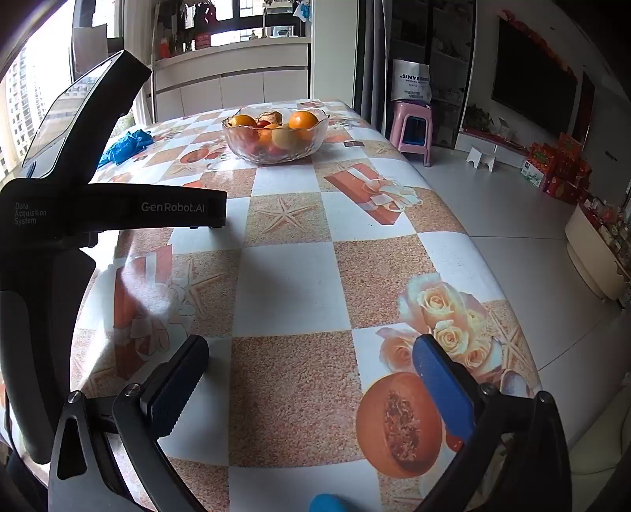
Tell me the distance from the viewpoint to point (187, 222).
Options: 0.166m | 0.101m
0.101m

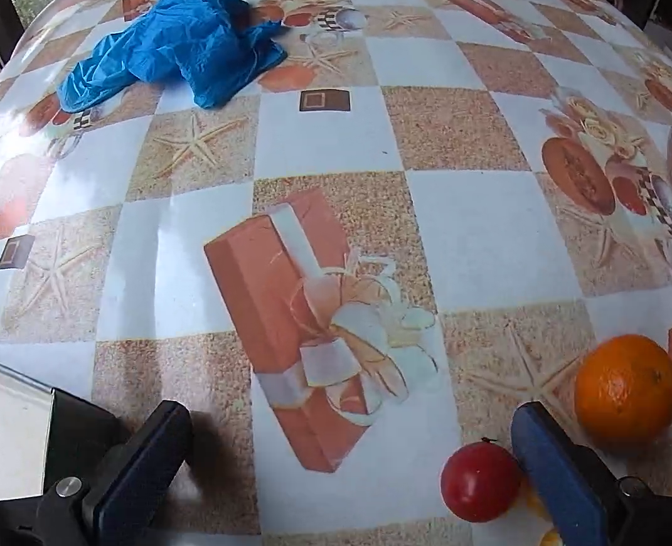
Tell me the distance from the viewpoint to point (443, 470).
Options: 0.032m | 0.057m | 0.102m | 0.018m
0.102m

